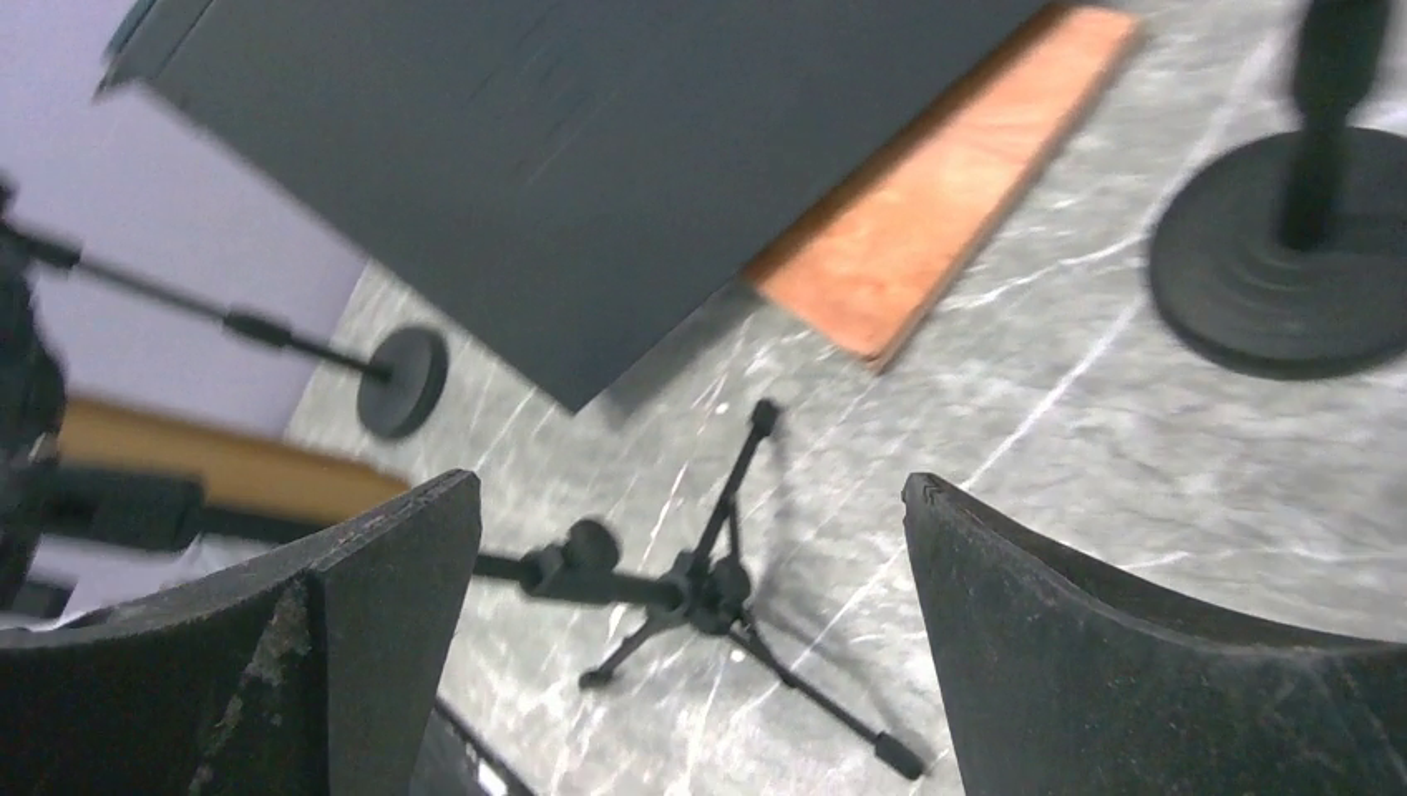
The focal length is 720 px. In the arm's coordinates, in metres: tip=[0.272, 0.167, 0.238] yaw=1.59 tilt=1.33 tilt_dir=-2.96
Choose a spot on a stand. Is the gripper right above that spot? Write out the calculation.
Stand: at (1276, 249)
Where the gripper would land: (985, 607)
Error right in the image: about 0.139 m
Error up in the image: about 0.128 m
Image right, in the arm's axes = (cos(yaw), sin(yaw)) = (cos(1.59), sin(1.59)) = (-0.019, 1.000)
Image up, in the arm's axes = (-sin(yaw), cos(yaw)) = (-1.000, -0.019)
Move = error right * image right + error up * image up = 0.139 * (-0.019, 1.000) + 0.128 * (-1.000, -0.019) = (-0.131, 0.137) m
Target = tip + move = (0.272, 0.167) + (-0.131, 0.137) = (0.141, 0.304) m
Length of the move = sqrt((-0.131)^2 + 0.137^2) = 0.190 m
Lined up (within 0.02 m)? 0.190 >= 0.02, so no
